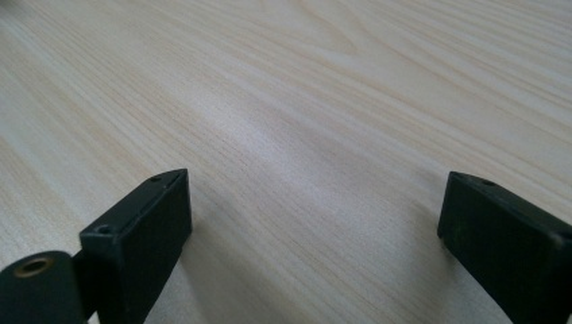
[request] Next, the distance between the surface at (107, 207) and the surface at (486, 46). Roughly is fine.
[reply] 18 cm
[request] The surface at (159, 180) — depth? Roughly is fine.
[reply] 7 cm
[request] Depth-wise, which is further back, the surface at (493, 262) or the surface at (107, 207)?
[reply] the surface at (107, 207)
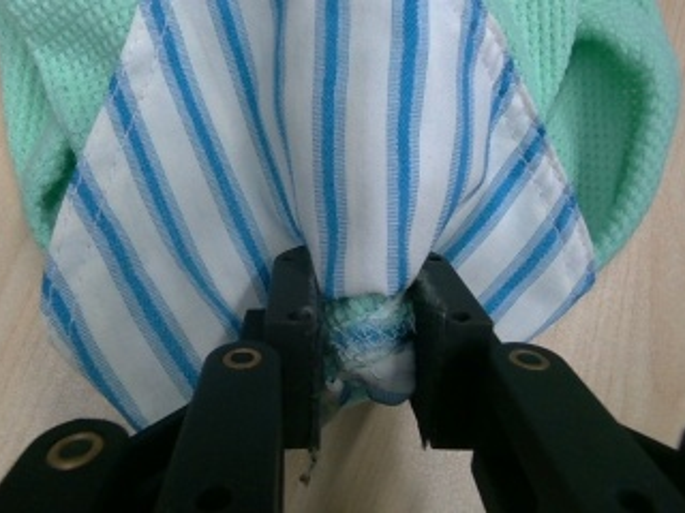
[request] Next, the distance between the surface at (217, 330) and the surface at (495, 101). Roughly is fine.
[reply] 7 cm
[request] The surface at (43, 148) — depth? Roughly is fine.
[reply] 9 cm
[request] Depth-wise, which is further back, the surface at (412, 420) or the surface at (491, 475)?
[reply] the surface at (412, 420)
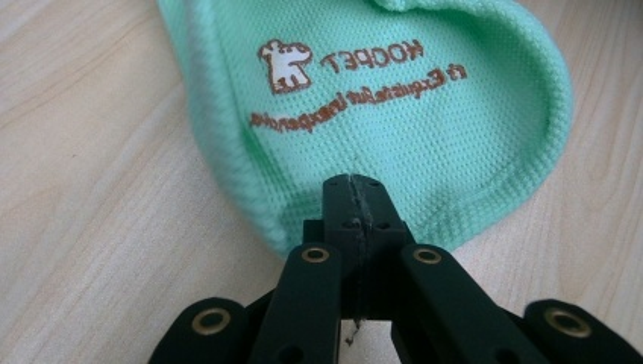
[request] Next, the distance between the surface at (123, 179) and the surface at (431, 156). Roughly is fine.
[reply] 10 cm
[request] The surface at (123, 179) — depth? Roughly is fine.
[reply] 11 cm
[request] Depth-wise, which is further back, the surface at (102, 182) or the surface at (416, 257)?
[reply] the surface at (102, 182)
